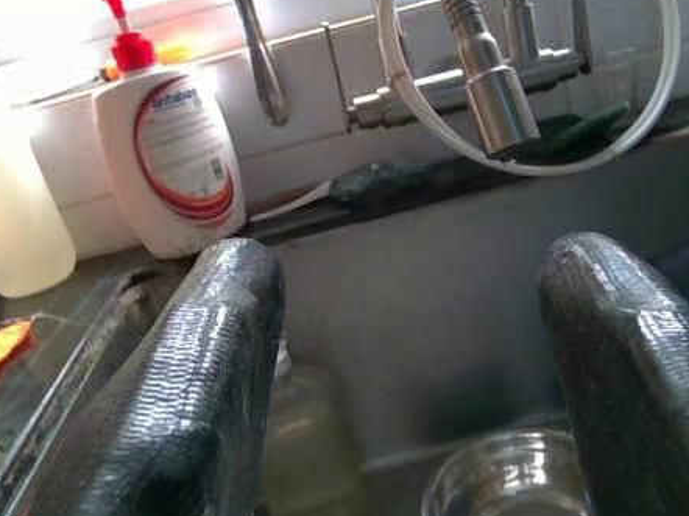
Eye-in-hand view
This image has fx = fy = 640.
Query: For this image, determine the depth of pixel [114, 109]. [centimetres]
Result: 41.9cm
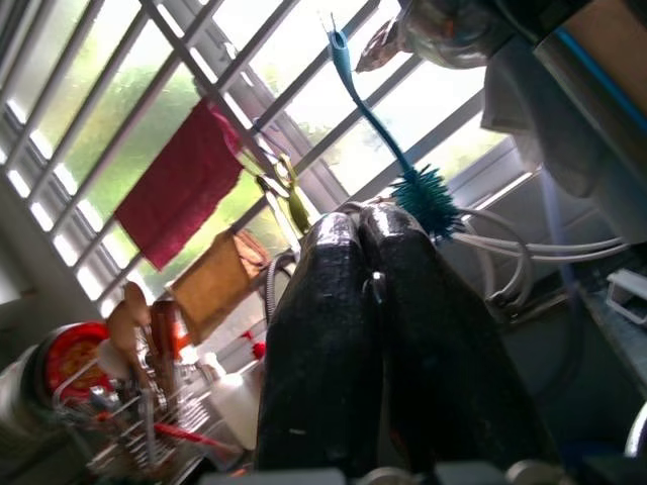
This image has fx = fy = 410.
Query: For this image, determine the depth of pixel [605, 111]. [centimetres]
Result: 25.8cm
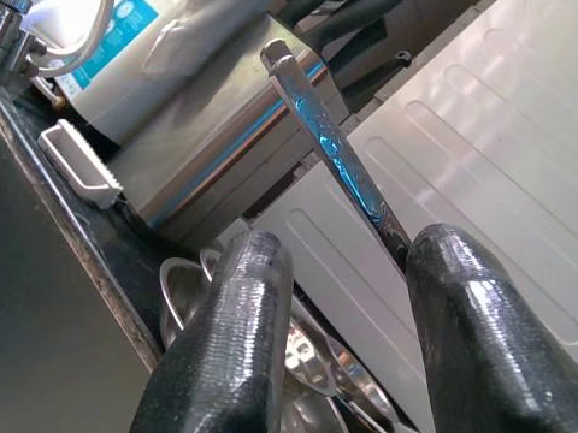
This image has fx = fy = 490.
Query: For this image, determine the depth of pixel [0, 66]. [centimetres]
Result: 29.6cm
